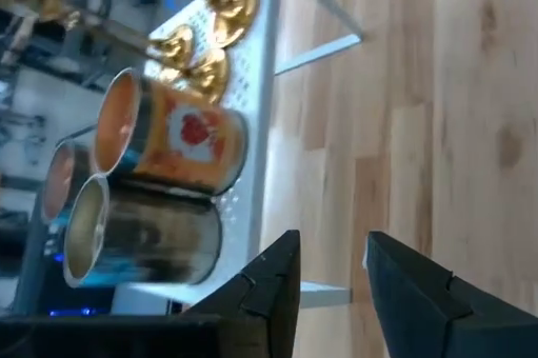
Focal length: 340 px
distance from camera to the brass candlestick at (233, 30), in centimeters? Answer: Estimated at 30.6cm.
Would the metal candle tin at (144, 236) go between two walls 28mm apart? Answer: No.
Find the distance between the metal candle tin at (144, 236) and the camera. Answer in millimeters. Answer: Close to 233mm.
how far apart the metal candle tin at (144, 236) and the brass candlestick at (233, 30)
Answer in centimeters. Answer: approx 19.6cm
